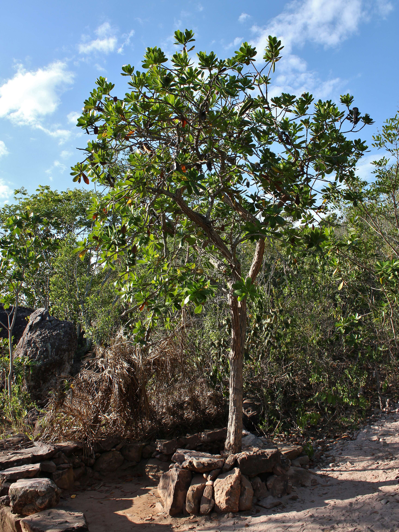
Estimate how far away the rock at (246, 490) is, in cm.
364.1
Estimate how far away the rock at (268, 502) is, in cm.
368.6
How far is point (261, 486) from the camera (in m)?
3.826
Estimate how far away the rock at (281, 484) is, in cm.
386.1
